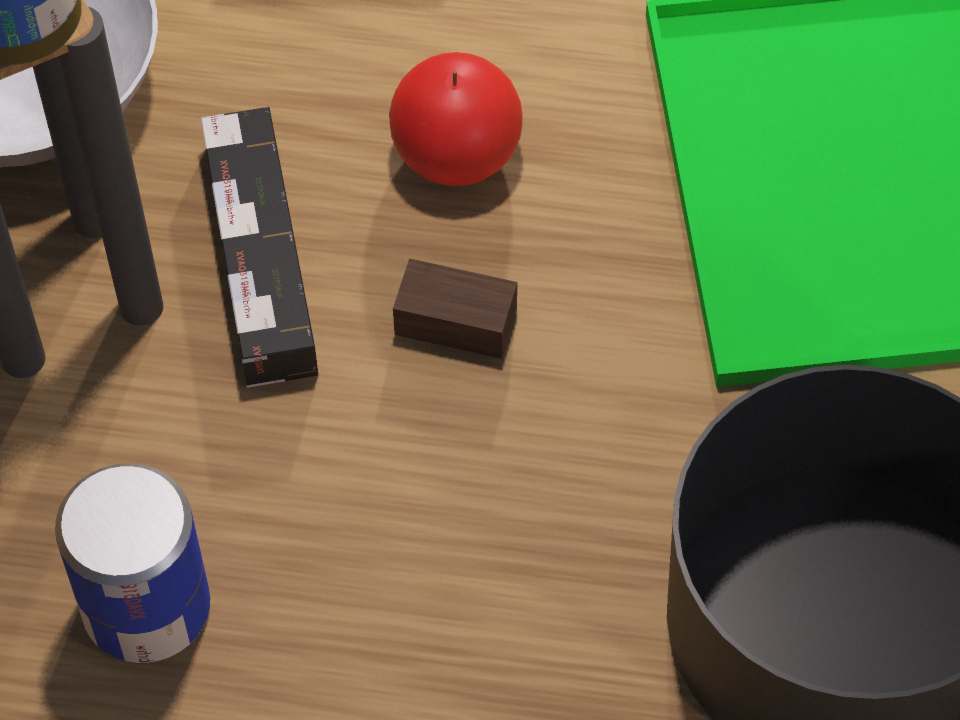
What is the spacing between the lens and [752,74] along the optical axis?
5.491ft

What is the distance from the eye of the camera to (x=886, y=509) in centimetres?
151.1

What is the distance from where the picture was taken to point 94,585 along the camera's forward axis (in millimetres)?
1383

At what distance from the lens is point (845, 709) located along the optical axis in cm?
134.6

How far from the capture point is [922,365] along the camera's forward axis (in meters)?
1.565

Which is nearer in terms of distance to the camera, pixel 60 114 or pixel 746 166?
pixel 60 114

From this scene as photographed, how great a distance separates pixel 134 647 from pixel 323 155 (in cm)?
36.7

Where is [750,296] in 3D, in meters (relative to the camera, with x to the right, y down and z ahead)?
(0.166, -0.039, 1.587)

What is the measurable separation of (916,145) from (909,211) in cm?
5.1

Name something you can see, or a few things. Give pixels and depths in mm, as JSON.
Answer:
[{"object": "block", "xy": [455, 308], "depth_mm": 1552}, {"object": "can", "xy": [134, 562], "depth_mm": 1379}]

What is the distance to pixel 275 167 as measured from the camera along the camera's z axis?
160.0 cm

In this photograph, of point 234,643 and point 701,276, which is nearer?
point 234,643

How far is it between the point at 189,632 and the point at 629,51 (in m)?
0.498

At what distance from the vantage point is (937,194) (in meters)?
1.625

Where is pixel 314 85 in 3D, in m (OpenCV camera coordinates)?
(-0.107, -0.178, 1.675)

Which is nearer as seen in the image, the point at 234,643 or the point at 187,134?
the point at 234,643

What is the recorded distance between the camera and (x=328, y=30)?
1.698 meters

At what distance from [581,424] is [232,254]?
0.774ft
